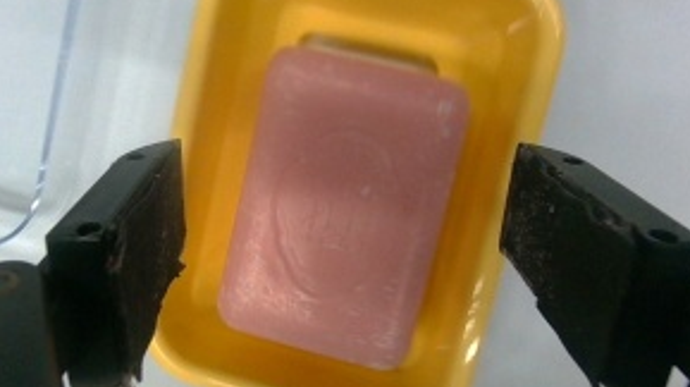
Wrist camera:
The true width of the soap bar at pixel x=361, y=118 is two inches.
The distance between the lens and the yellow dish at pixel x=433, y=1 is six inches.
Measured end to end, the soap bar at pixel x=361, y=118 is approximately three inches.
